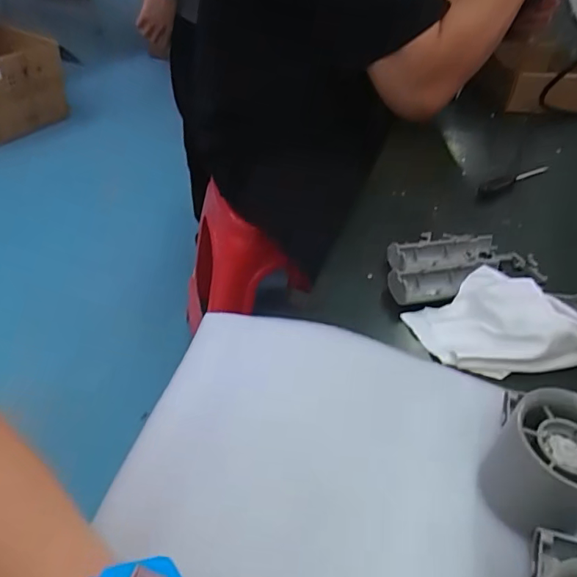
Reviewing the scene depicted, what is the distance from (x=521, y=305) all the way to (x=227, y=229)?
2.389ft

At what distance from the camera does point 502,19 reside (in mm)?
650

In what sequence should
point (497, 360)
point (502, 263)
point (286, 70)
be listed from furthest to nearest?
1. point (286, 70)
2. point (502, 263)
3. point (497, 360)

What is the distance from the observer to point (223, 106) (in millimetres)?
1151

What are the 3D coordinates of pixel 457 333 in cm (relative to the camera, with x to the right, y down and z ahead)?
(12.6, 3.4, 38.2)

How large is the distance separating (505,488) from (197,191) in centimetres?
127.3

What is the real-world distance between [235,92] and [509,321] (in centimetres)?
88.5

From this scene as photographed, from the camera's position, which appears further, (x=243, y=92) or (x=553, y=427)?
(x=243, y=92)

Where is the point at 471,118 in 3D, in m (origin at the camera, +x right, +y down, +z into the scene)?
(0.274, -0.254, 0.769)

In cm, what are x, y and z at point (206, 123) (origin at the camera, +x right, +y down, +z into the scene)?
(-19.6, -39.4, 123.1)

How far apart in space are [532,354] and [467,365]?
0.05 m

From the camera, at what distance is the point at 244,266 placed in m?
1.02

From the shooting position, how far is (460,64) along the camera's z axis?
0.63m

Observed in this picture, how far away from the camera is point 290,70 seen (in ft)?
3.17

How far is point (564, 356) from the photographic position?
1.191 ft

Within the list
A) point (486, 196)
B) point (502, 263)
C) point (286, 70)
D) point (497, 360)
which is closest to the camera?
point (497, 360)

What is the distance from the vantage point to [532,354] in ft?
1.17

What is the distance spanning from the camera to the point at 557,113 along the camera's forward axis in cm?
74.3

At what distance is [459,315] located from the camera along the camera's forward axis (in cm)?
39.3

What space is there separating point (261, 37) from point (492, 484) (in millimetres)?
863

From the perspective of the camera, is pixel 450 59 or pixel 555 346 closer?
pixel 555 346

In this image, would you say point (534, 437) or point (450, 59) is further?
point (450, 59)

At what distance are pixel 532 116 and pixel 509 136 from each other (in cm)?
4.0
